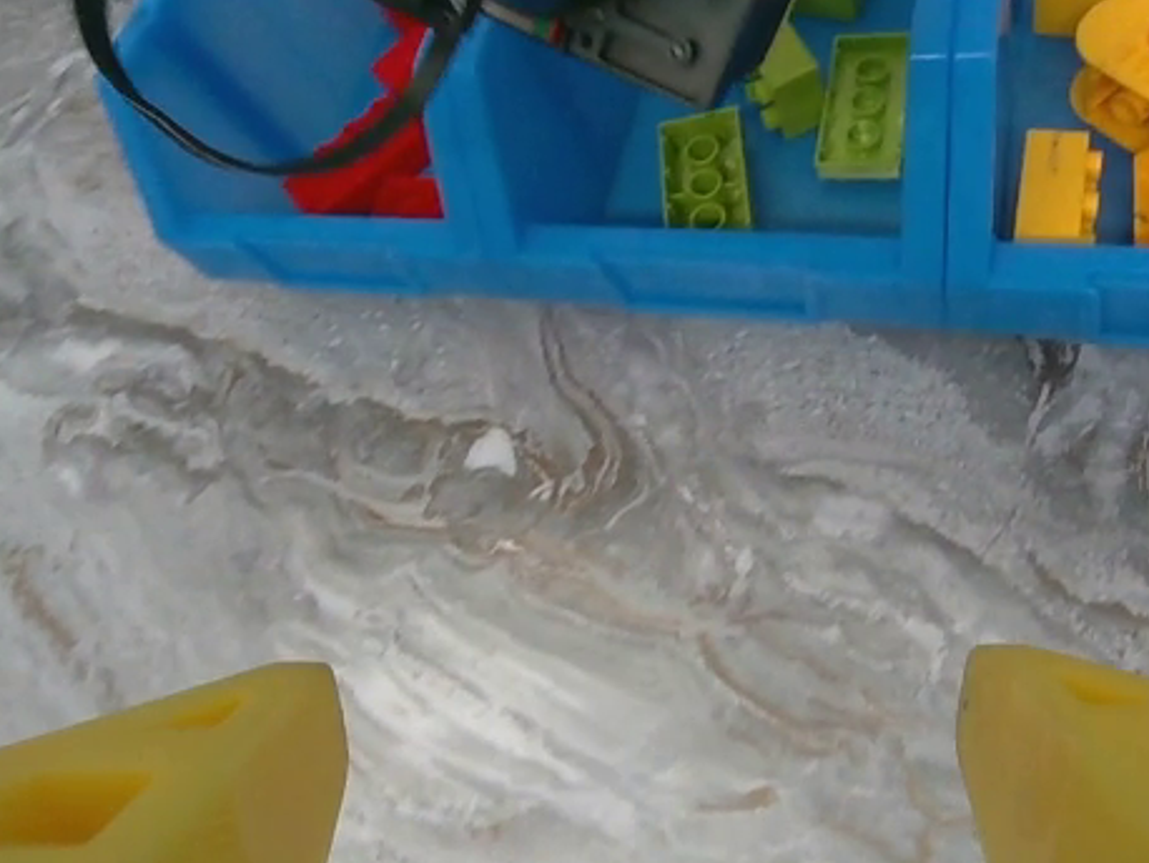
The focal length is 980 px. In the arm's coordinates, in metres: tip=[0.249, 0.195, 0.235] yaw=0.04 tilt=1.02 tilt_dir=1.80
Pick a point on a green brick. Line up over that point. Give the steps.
Green brick: pixel (861, 129)
Going straight down, the gripper lands at: (888, 845)
Offset right in the image ≈ 0.028 m, after correcting for the viewing angle (in raw pixels, the point is left of the landing spot)
Offset up in the image ≈ 0.236 m
Image right, in the arm's axes = (cos(yaw), sin(yaw)) = (cos(0.04), sin(0.04)) = (0.999, 0.040)
Image up, in the arm's axes = (-sin(yaw), cos(yaw)) = (-0.040, 0.999)
Move = offset right · image right + offset up · image up = 0.028 · (0.999, 0.040) + 0.236 · (-0.040, 0.999) = (0.019, 0.237) m
New position = tip + move = (0.249, 0.195) + (0.019, 0.237) = (0.268, 0.432) m
Length of the move = √(0.019² + 0.237²) = 0.238 m
Lined up already (within 0.02 m)? 0.238 ≥ 0.02, so no
